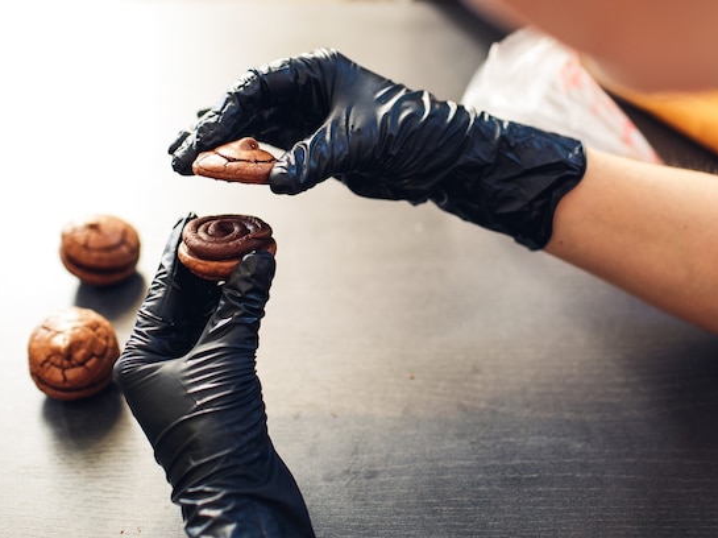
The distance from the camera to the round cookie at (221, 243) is 50.4 centimetres.
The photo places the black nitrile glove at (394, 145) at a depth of 54.9 centimetres.
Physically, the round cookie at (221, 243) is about 4.6 centimetres in length.
